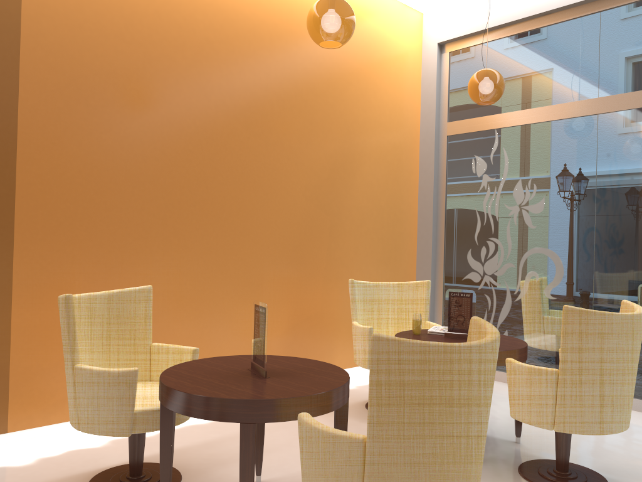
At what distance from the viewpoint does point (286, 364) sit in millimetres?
2809

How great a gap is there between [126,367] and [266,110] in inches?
95.5

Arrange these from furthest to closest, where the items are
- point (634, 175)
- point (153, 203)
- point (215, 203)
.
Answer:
point (634, 175)
point (215, 203)
point (153, 203)

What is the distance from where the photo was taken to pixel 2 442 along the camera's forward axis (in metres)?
3.44

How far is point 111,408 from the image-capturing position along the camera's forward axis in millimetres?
2631

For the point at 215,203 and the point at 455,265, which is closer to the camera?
the point at 215,203

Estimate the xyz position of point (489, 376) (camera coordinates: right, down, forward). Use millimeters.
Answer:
(572, 459, 1890)

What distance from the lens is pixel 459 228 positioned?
5.84 m

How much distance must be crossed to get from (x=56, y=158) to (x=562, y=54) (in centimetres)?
436

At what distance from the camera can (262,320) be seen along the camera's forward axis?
2.58 m

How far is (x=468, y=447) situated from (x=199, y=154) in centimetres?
309

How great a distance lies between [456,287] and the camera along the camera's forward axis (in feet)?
19.2

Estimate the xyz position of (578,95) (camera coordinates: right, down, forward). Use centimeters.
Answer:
(231, -131, 498)

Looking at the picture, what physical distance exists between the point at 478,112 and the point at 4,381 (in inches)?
188

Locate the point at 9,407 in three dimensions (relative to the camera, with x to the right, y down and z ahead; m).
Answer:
(-1.89, 1.00, 3.36)

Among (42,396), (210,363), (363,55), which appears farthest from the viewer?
(363,55)

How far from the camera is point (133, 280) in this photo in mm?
3893

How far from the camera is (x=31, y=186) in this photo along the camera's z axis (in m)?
3.43

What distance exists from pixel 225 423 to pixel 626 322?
2659 millimetres

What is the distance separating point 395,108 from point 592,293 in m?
2.63

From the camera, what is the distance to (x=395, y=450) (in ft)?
5.74

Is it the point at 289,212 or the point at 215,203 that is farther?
the point at 289,212
